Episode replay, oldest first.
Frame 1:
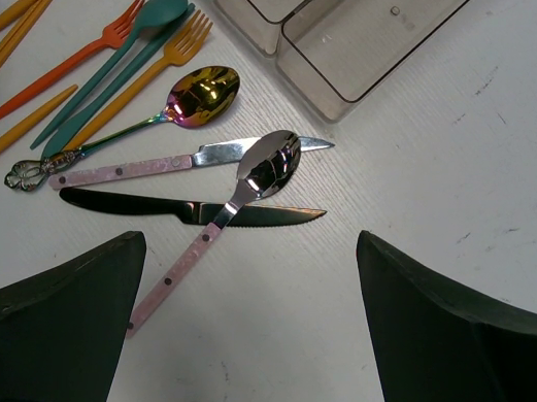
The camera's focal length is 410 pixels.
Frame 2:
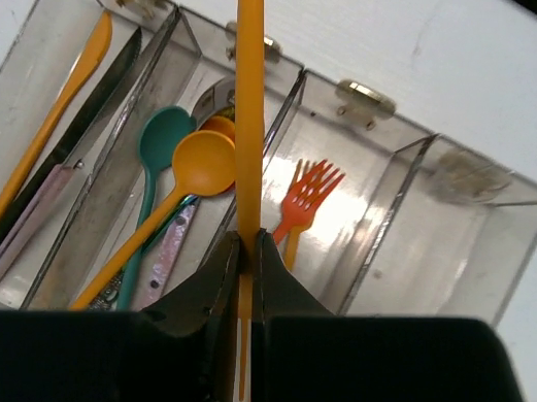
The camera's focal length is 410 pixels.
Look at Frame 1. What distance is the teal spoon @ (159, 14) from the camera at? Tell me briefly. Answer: Roughly 12.4 inches from the viewpoint.
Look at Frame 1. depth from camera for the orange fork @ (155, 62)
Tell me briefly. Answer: 13.4 inches, roughly.
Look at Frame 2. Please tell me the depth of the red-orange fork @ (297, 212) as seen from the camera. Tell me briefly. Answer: The camera is 10.7 inches from the red-orange fork @ (297, 212).
